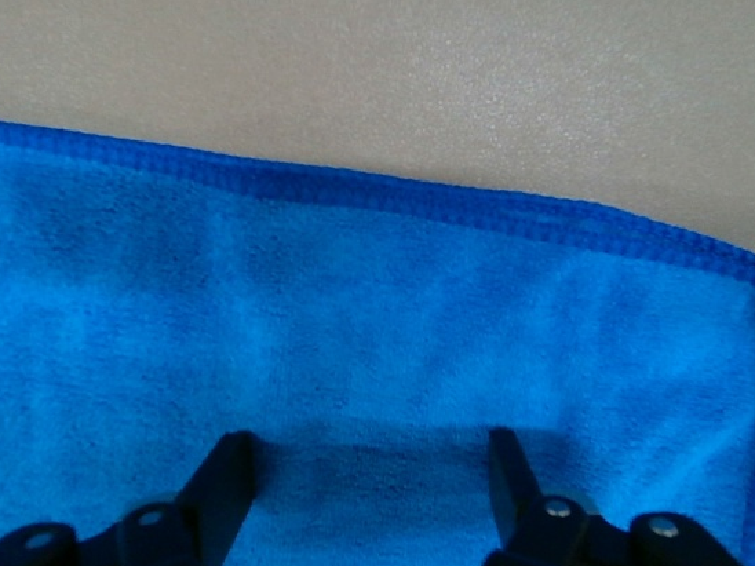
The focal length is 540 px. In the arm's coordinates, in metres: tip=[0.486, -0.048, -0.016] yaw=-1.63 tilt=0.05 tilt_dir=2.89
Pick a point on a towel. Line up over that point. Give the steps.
Towel: pixel (167, 298)
Going straight down, the gripper lands at: (369, 452)
Offset right in the image: about -0.051 m
Offset up in the image: about 0.053 m
Image right, in the arm's axes = (cos(yaw), sin(yaw)) = (cos(-1.63), sin(-1.63)) = (-0.059, -0.998)
Image up, in the arm's axes = (-sin(yaw), cos(yaw)) = (0.998, -0.059)
Move = offset right * image right + offset up * image up = -0.051 * (-0.059, -0.998) + 0.053 * (0.998, -0.059) = (0.056, 0.048) m
Target = tip + move = (0.486, -0.048) + (0.056, 0.048) = (0.542, 0.000) m
Distance to move = sqrt(0.056^2 + 0.048^2) = 0.074 m
Lined up before moving (within 0.02 m)? 0.074 >= 0.02, so no
